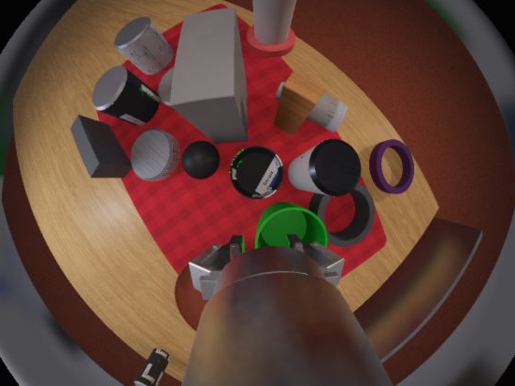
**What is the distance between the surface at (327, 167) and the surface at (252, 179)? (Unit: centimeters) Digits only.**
15

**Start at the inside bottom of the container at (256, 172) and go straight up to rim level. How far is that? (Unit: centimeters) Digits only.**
3

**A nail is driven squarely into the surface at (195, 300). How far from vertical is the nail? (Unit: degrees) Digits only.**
0

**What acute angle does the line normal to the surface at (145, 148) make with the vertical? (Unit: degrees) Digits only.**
0

